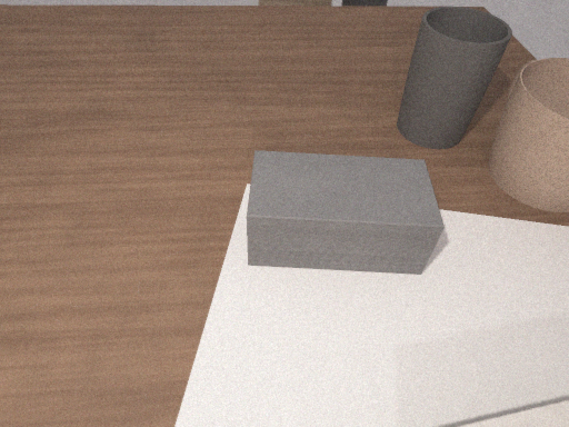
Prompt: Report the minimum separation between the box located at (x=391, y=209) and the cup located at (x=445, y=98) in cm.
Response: 7.9

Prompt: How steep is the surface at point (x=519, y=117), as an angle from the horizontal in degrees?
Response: 88

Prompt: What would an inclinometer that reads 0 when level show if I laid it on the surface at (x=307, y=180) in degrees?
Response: 0

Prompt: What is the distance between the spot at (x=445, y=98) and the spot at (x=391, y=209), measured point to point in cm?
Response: 13.4

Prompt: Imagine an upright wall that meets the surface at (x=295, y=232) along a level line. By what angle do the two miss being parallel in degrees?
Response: 0

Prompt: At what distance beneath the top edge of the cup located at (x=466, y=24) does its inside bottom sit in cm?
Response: 9.2

